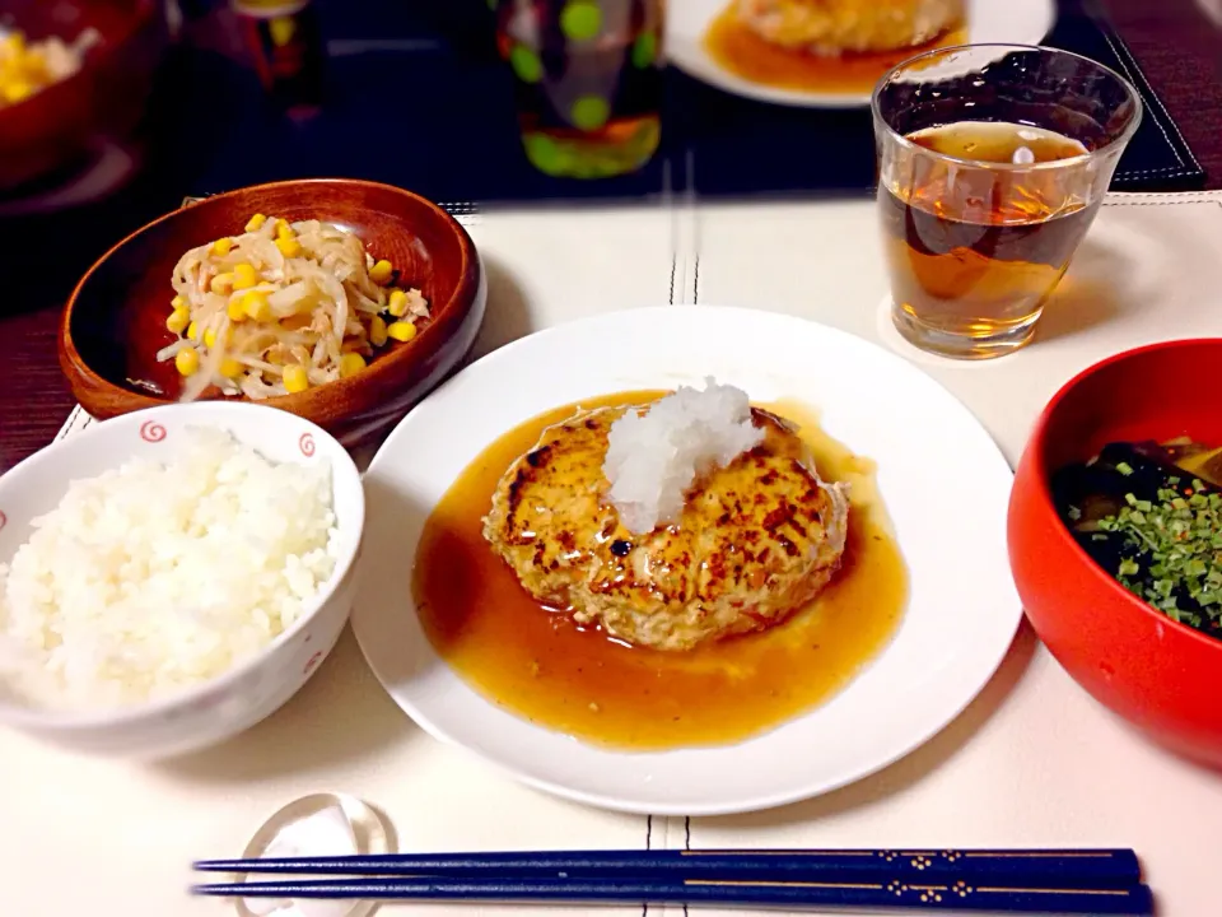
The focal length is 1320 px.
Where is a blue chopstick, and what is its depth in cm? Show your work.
Pixel: (742, 862)
Edge pixels: (201, 862), (1137, 862)
Size in pixels = 1137 - 201 = 936 px
Actual size ≈ 23.2 cm
Depth = focal length × actual size / size in pixels = 1320 × 23.2 / 936 = 32.7 cm
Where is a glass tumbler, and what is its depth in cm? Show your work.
Pixel: (990, 185)
Edge pixels: (932, 350), (1039, 47)
Size in pixels = √((1039 - 932)² + (350 - 47)²) = 321 px
Actual size ≈ 11.3 cm
Depth = focal length × actual size / size in pixels = 1320 × 11.3 / 321 = 46.5 cm
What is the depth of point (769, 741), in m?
0.357
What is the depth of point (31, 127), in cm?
50.4
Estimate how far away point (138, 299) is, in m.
0.490
